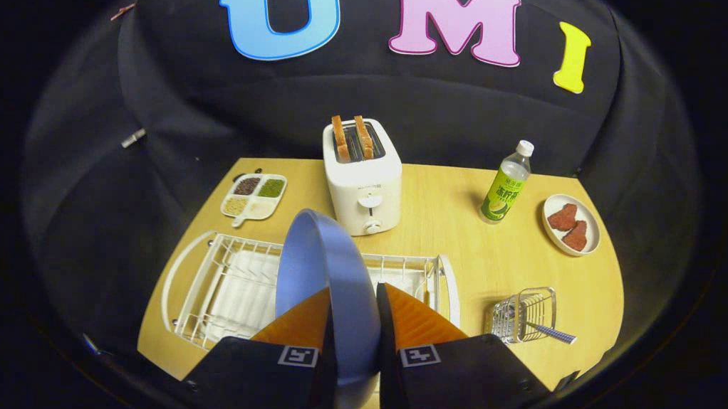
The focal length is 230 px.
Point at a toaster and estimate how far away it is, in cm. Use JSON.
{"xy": [363, 185], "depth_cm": 34.5}
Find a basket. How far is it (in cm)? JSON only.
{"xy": [524, 315], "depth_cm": 26.1}
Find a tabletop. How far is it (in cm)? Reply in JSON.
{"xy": [456, 240], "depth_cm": 42.1}
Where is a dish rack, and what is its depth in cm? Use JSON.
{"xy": [221, 291], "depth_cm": 33.7}
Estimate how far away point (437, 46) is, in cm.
40.9
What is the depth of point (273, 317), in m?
0.31
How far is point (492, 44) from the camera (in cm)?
37.4
